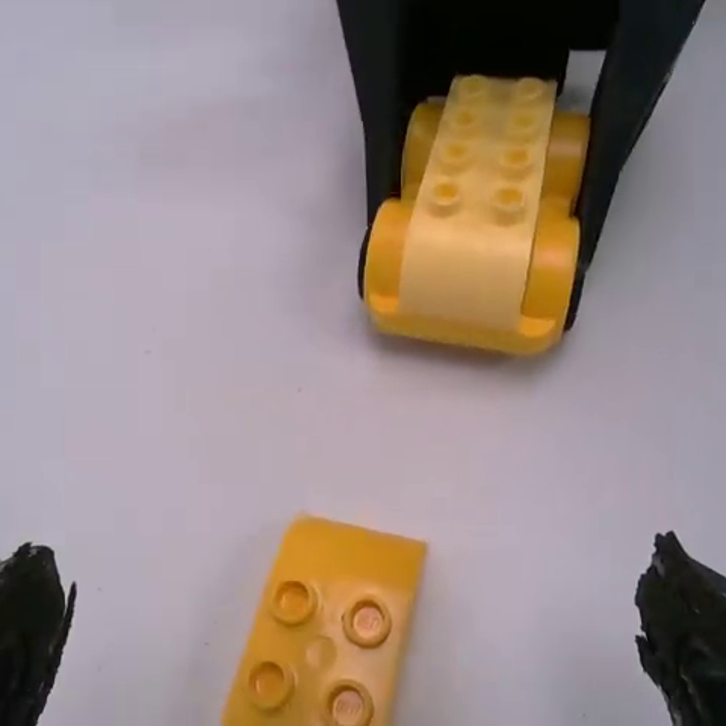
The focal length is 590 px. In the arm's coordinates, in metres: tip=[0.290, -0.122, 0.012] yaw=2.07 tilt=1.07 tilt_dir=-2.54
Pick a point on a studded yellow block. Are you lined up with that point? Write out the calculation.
Studded yellow block: at (322, 657)
Where the gripper would land if it went straight down: (373, 620)
Error right in the image ≈ -0.011 m
Error up in the image ≈ -0.007 m
Image right, in the arm's axes = (cos(yaw), sin(yaw)) = (cos(2.07), sin(2.07)) = (-0.479, 0.878)
Image up, in the arm's axes = (-sin(yaw), cos(yaw)) = (-0.878, -0.479)
Move = error right × image right + error up × image up = -0.011 × (-0.479, 0.878) + (-0.007) × (-0.878, -0.479) = (0.011, -0.006) m
Target = tip + move = (0.290, -0.122) + (0.011, -0.006) = (0.301, -0.128) m
Length of the move = √(0.011² + (-0.006)²) = 0.013 m
Lined up (within 0.02 m)? 0.013 < 0.02, so yes
